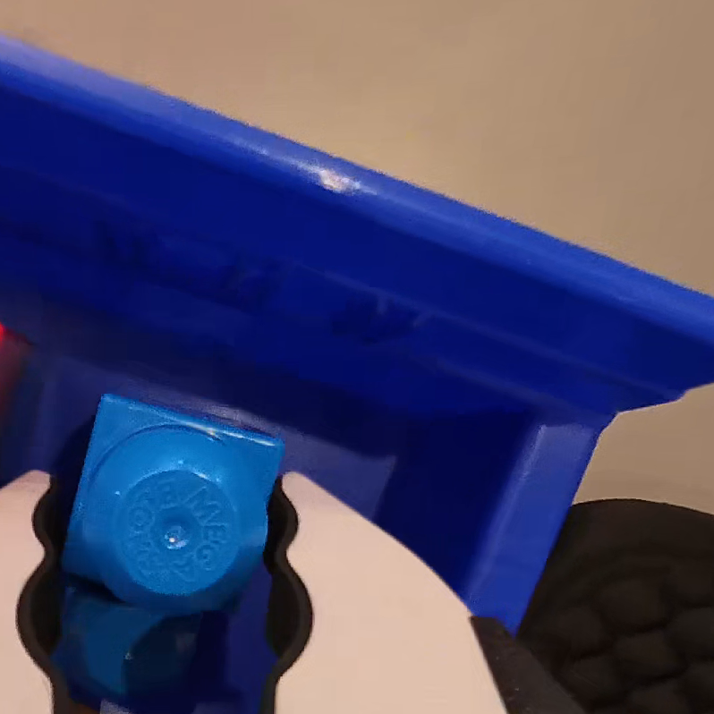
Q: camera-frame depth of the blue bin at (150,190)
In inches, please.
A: 4.2 inches.
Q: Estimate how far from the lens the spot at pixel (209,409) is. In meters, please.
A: 0.189 meters.
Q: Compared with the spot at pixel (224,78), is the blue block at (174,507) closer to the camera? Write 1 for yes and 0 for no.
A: 1
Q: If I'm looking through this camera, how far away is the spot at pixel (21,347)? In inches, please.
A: 5.2 inches.
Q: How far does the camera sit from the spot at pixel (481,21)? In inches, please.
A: 8.5 inches.
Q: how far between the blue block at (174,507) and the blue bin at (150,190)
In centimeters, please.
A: 4.6 centimeters.
